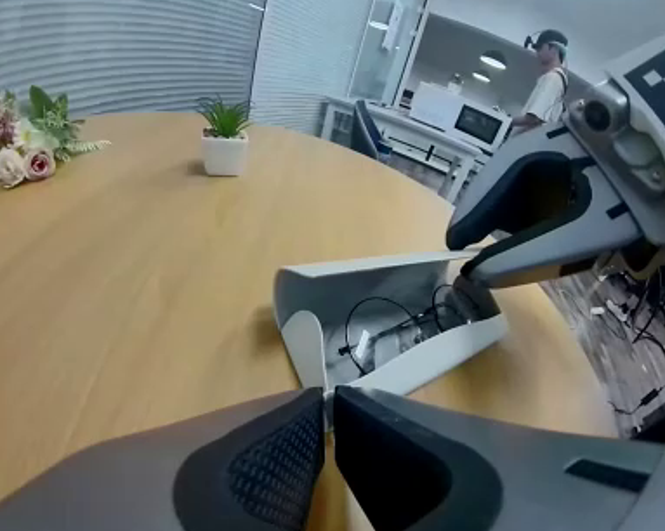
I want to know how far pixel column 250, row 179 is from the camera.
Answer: Approximately 30.4 centimeters.
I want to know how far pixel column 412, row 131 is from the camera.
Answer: Approximately 142.5 centimeters.
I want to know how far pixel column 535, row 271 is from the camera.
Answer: Approximately 12.8 centimeters.
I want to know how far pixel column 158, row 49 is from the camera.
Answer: Approximately 53.6 centimeters.
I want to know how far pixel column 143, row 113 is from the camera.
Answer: Approximately 47.6 centimeters.
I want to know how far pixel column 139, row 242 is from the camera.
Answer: Approximately 17.6 centimeters.
